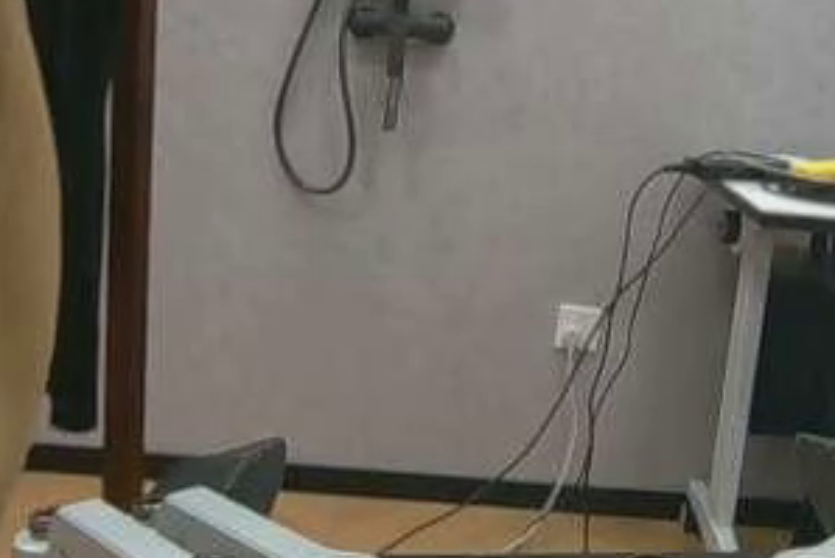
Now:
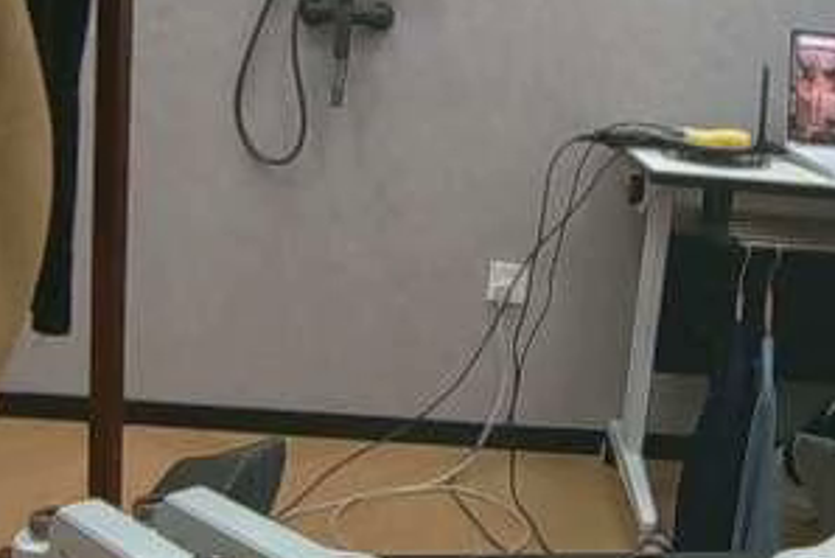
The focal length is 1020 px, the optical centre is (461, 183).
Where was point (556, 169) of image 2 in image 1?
[639, 204]
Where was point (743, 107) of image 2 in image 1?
out of view
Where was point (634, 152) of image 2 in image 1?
[731, 186]
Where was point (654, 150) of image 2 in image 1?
[753, 183]
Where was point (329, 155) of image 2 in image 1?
[379, 184]
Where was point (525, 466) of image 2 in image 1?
[599, 533]
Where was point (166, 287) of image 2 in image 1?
[196, 329]
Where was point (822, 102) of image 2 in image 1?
out of view
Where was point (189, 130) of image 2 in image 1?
[223, 155]
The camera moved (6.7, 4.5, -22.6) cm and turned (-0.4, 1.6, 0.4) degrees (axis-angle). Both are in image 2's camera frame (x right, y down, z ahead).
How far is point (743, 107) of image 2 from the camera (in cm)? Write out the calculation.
Match in image 1: out of view, so can't triangulate
Depth ≈ 205.2 cm
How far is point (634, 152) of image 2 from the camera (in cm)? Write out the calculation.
Match in image 1: (731, 186)
Lens distortion: small
With the camera's turn undone = (731, 186) rotated by (0.4, -1.6, -0.4) degrees = (701, 177)
Shift in x = 701 - 634 = 67 px
Pixels from centre = 701 - 461 = 240 px
Depth = (focal length · move right - pixels from centre · move ahead) / shift = (1020 · 6.7 - 240 · (-22.6)) / 67 = (6834 - (-5424)) / 67 = 12258 / 67 = 183.0 cm
